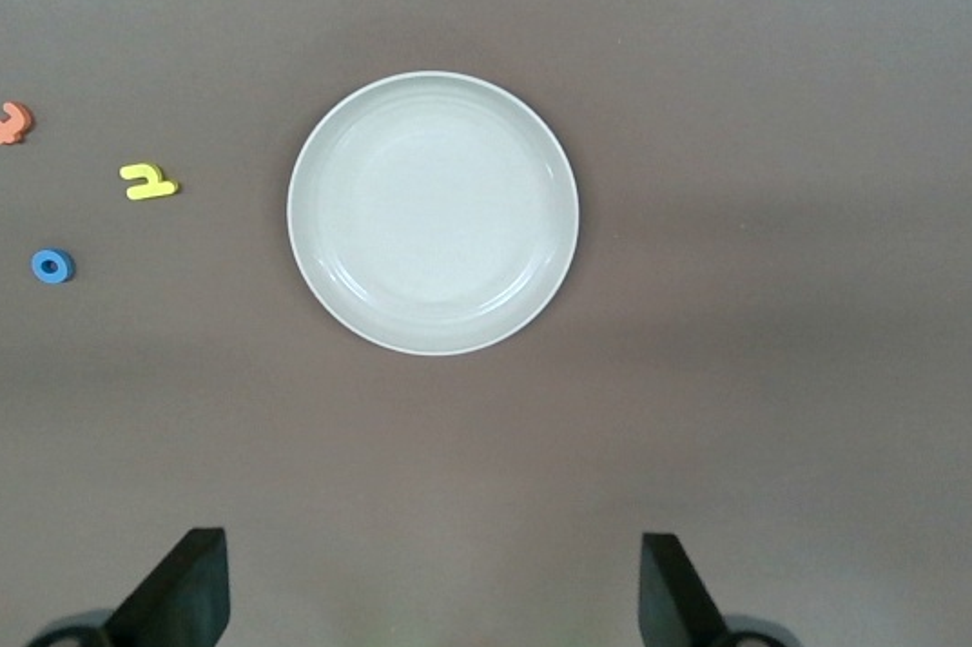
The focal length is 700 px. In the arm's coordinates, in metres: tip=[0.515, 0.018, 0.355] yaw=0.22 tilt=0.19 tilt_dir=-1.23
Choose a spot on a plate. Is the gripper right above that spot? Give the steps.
Plate: at (432, 209)
Where the gripper would land: (454, 227)
Error right in the picture ≈ -0.015 m
Error up in the picture ≈ 0.014 m
Picture right, in the arm's axes = (cos(yaw), sin(yaw)) = (cos(0.22), sin(0.22)) = (0.976, 0.218)
Picture up, in the arm's axes = (-sin(yaw), cos(yaw)) = (-0.218, 0.976)
Move = error right × picture right + error up × picture up = -0.015 × (0.976, 0.218) + 0.014 × (-0.218, 0.976) = (-0.018, 0.010) m
Target = tip + move = (0.515, 0.018) + (-0.018, 0.010) = (0.497, 0.028) m
Length of the move = √((-0.018)² + 0.010²) = 0.021 m
Lined up (within 0.02 m)? 0.021 ≥ 0.02, so no
